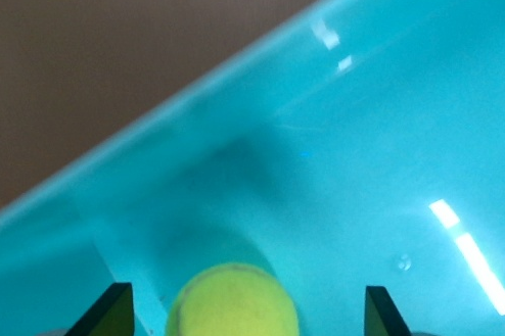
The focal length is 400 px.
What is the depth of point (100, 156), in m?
0.14
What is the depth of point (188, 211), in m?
0.22
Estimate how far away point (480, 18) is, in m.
0.20
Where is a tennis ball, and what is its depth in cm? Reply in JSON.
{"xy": [231, 335], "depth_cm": 17.0}
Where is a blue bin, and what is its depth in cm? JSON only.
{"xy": [404, 141], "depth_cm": 21.0}
